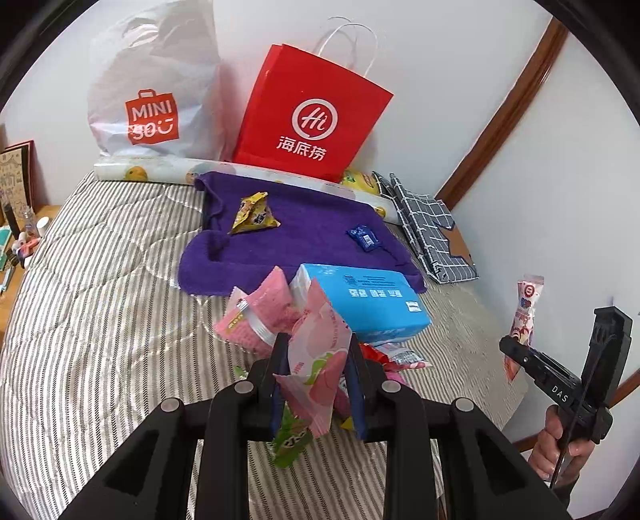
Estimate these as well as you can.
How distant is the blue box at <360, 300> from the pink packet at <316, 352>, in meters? That's roughly 0.144 m.
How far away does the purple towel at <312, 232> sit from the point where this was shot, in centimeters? 39.4 cm.
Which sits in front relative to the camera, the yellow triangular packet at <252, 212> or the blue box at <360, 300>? The blue box is nearer the lens.
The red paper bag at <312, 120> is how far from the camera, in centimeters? 38.2 cm from the camera.
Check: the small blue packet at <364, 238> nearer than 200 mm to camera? No
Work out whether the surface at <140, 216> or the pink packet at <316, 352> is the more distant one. It's the surface at <140, 216>.
